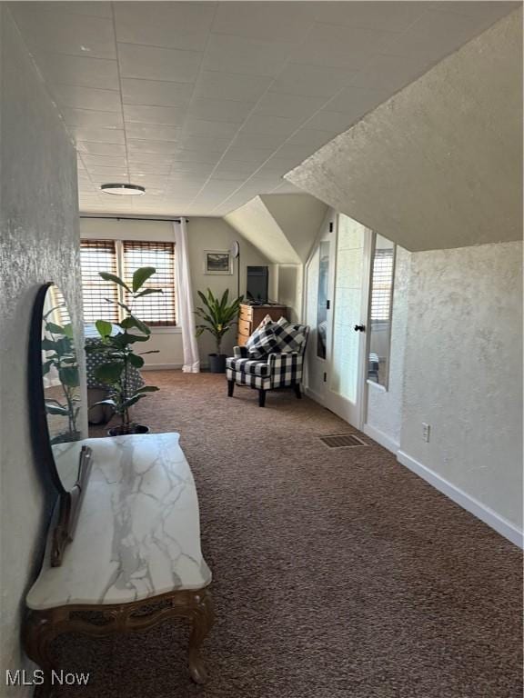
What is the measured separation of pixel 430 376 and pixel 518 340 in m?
0.77

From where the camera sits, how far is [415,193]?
8.34 ft

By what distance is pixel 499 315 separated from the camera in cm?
250

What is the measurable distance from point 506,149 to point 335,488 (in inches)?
84.9

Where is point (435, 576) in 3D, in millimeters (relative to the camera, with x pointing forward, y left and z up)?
(2176, -819, -1077)

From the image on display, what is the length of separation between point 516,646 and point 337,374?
3051 mm

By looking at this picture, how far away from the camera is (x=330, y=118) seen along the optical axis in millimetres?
2291

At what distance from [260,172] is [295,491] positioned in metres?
2.34

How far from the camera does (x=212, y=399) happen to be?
5.16 metres

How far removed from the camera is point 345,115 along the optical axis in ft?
7.38

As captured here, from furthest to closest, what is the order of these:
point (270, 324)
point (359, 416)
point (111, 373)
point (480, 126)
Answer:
point (270, 324)
point (359, 416)
point (111, 373)
point (480, 126)

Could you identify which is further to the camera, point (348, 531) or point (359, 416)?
point (359, 416)

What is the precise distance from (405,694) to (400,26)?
219 cm

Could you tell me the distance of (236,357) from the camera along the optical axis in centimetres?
537

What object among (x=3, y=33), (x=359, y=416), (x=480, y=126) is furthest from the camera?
(x=359, y=416)

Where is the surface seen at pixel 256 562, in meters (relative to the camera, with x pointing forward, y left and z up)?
(2.26, 0.02, -1.05)

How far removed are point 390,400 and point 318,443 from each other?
2.27 feet

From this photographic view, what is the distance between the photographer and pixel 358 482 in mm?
3143

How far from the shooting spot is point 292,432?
4133mm

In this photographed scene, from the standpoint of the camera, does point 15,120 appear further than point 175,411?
No

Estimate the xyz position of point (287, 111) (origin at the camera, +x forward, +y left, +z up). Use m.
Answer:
(2.20, -0.12, 1.14)

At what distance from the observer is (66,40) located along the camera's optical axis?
1.55 metres

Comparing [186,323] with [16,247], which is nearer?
[16,247]
